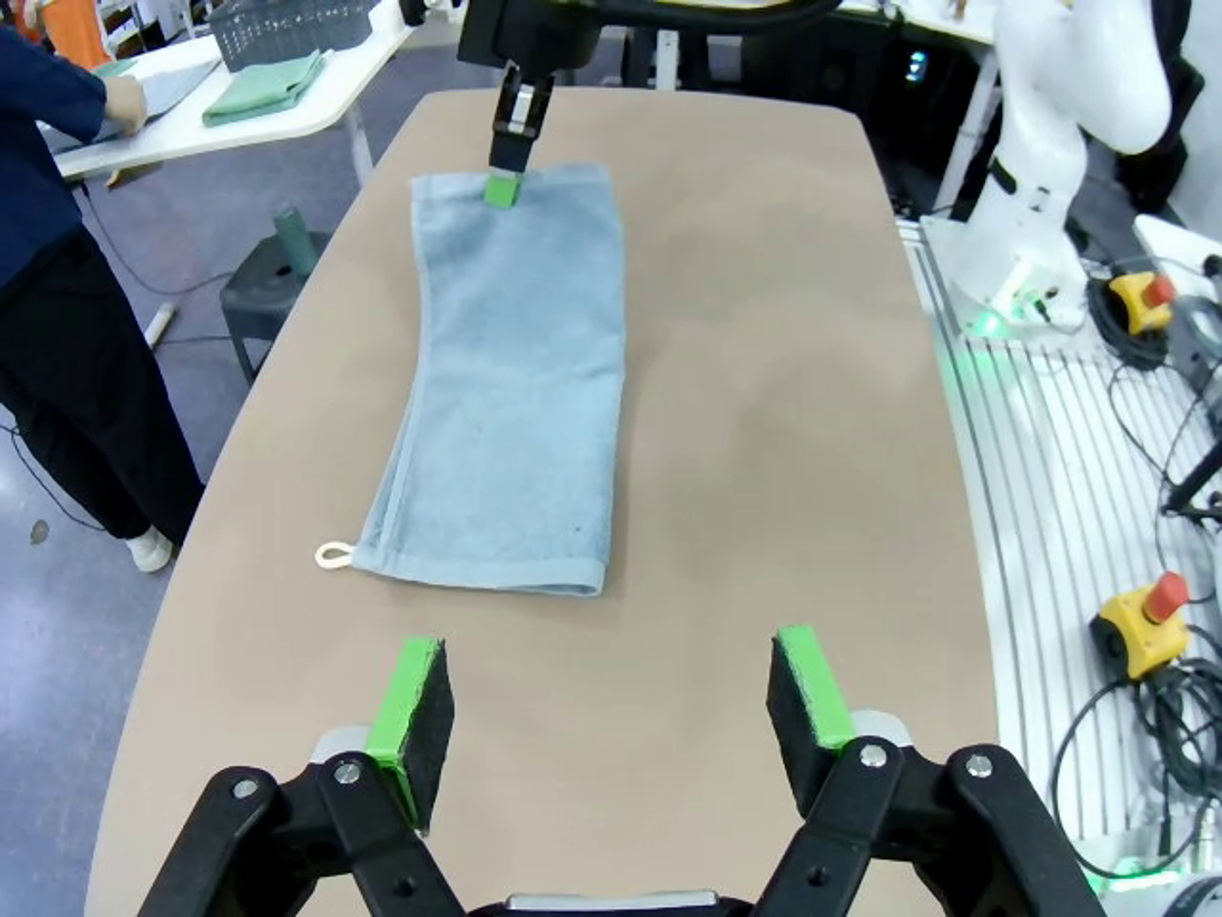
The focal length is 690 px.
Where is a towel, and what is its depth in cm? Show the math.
Position in the image: (512, 365)
Opposite edges: (416, 367), (623, 384)
Size in the image = √((623 - 416)² + (384 - 367)²) = 208 px
Real size ≈ 17.2 cm
Depth = focal length × real size / size in the image = 690 × 17.2 / 208 = 57.1 cm
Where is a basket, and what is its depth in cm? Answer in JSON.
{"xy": [289, 25], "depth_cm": 94.3}
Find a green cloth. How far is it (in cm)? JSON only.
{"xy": [264, 86], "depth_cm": 88.6}
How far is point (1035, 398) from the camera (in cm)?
72.1
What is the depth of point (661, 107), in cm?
80.9
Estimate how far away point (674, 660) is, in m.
0.424
